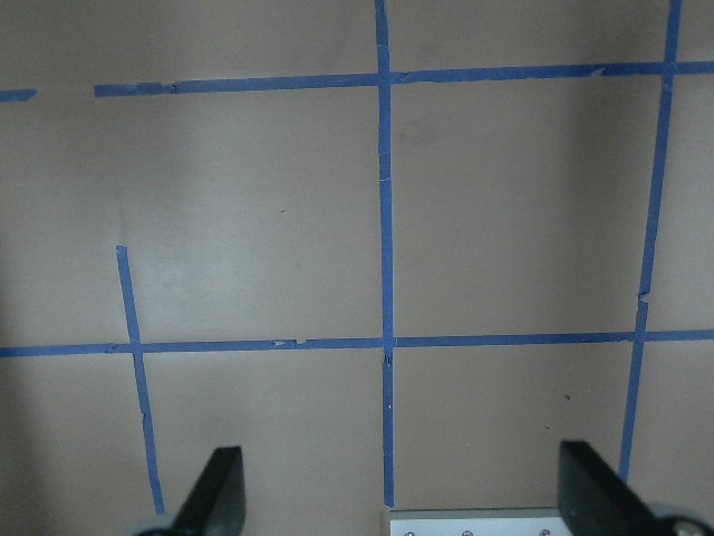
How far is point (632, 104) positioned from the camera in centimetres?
43.8

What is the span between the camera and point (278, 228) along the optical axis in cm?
47.5

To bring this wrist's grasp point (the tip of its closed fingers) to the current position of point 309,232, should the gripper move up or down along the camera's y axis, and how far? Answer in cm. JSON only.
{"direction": "up", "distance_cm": 9.0}

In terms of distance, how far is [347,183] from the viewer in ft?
1.517

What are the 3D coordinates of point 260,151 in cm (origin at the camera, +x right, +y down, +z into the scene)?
(-8.7, -10.3, 45.7)

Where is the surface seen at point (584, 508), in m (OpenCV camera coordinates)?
(0.056, 0.060, 0.129)

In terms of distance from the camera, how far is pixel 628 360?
498mm

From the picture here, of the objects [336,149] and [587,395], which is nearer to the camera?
[336,149]

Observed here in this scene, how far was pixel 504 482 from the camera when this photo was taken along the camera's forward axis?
1.759ft

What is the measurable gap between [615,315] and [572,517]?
39.7cm

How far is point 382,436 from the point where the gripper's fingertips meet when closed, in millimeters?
383

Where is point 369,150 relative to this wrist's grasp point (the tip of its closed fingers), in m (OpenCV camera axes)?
(-0.003, -0.161, 0.294)

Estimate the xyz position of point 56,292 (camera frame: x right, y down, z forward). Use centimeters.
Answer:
(-29.0, 2.3, 49.6)

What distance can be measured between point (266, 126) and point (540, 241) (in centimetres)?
26.5

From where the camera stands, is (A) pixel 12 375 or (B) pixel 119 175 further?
(A) pixel 12 375

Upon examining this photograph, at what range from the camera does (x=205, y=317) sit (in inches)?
19.62

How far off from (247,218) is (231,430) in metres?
0.220

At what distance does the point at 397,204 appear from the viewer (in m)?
0.466

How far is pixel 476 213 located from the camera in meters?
0.466

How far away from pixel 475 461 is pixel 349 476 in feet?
0.429

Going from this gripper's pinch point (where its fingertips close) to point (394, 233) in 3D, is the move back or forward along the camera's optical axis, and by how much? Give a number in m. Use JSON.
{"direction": "forward", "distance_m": 0.313}

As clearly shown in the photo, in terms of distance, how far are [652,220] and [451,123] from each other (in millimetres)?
201

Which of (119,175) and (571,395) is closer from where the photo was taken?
(119,175)

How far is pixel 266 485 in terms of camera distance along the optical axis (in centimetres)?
54.5

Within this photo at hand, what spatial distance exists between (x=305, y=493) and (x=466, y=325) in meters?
0.247
